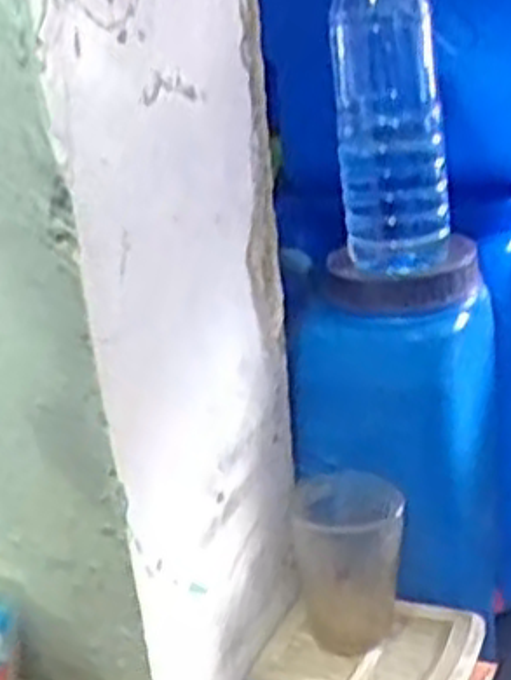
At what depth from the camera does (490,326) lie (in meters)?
1.01

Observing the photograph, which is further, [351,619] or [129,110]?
[351,619]

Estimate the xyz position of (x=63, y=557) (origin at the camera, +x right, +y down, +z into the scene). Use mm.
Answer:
(-125, 142, 744)

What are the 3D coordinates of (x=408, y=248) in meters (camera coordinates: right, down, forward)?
(0.122, -0.071, 0.918)

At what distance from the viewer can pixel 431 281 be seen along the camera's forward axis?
932mm

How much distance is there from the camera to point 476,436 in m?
1.01

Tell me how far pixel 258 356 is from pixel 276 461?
102mm

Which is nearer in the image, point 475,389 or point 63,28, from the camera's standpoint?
point 63,28

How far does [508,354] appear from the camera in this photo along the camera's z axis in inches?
41.58

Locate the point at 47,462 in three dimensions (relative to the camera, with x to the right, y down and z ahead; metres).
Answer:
(-0.128, 0.077, 0.714)

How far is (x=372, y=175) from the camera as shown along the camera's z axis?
898 mm

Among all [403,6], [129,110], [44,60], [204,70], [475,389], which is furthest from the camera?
[475,389]

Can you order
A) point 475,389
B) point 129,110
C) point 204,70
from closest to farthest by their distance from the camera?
point 129,110 → point 204,70 → point 475,389

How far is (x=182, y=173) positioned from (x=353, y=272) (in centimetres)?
23.7

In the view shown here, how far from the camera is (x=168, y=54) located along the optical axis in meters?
0.71

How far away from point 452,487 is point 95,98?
0.53 meters

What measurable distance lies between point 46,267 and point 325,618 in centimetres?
42.0

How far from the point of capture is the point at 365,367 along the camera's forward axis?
914 millimetres

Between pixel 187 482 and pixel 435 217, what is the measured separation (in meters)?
0.30

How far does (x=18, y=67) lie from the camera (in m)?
0.60

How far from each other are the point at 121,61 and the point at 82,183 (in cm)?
7.8

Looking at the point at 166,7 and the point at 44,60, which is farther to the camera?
the point at 166,7

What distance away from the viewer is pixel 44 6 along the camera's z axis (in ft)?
1.95
